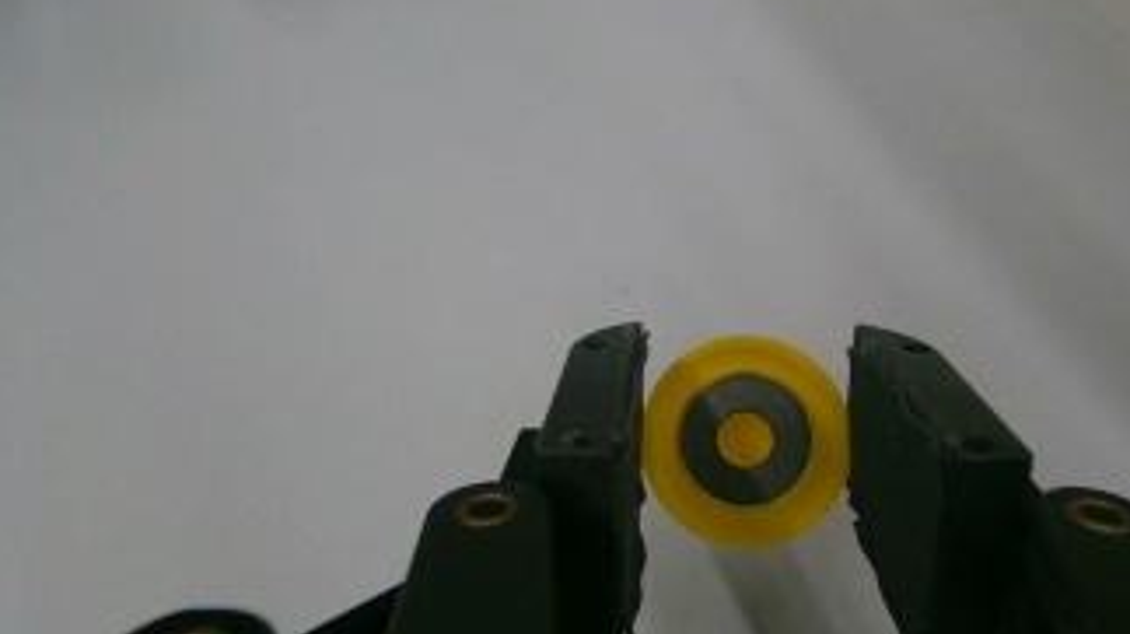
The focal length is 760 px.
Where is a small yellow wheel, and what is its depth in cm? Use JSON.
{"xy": [746, 411], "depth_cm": 8.6}
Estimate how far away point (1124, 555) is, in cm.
6.1
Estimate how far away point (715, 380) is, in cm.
8.7
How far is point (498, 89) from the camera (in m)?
0.19
